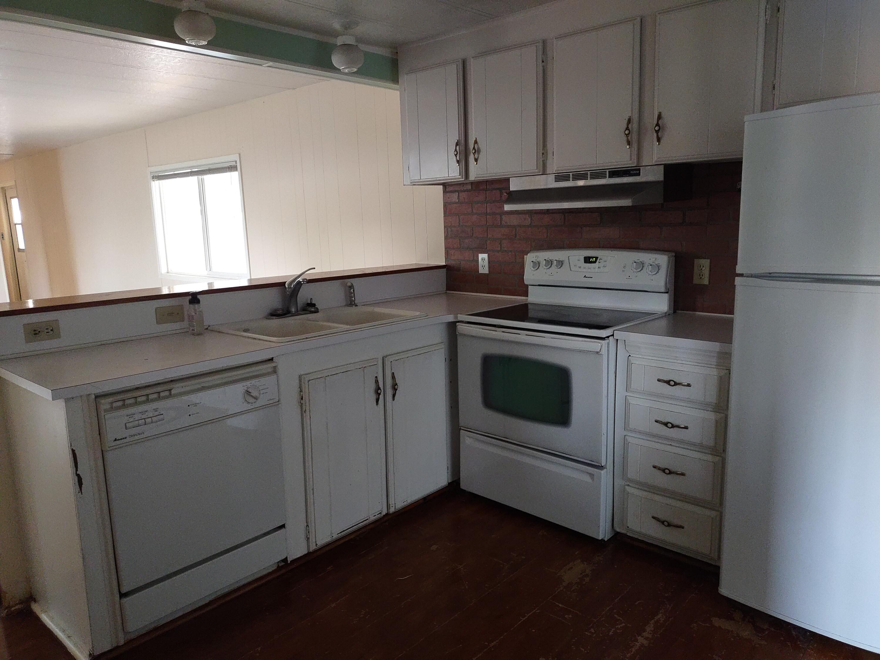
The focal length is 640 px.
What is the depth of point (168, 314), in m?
2.65
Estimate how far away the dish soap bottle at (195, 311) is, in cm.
258.5
